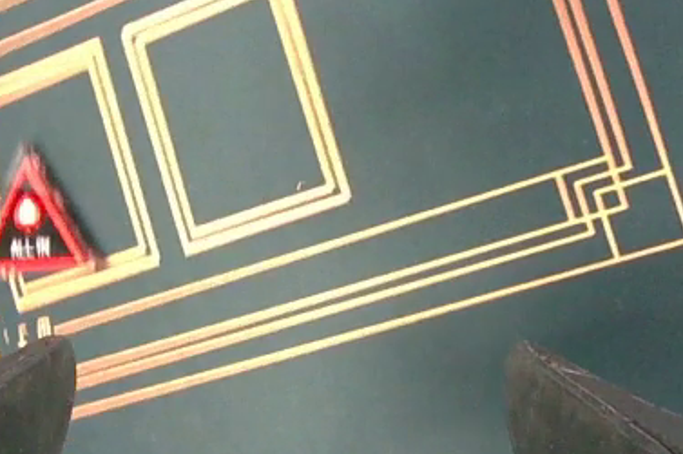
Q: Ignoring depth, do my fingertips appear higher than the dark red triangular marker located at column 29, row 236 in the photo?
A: No.
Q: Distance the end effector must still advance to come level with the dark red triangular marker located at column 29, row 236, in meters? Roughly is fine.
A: 0.14 m more.
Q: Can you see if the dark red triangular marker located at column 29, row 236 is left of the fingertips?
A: yes
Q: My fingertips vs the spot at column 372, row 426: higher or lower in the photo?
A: The fingertips are higher in the photo.
